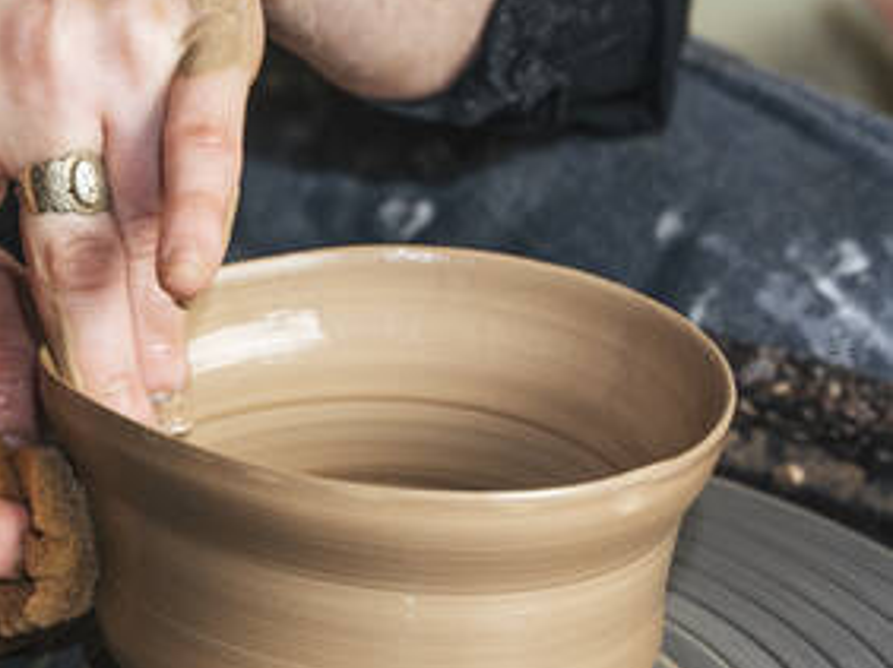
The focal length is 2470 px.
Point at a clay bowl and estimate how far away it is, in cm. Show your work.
Position in the image: (406, 514)
Endpoints: (102, 615), (729, 406)
Size in pixels = √((729 - 102)² + (615 - 406)²) = 661 px
Actual size ≈ 16.0 cm
Depth = focal length × actual size / size in pixels = 2470 × 16.0 / 661 = 59.8 cm
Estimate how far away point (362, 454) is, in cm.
72.0
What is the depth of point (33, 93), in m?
0.639
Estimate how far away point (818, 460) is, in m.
0.770
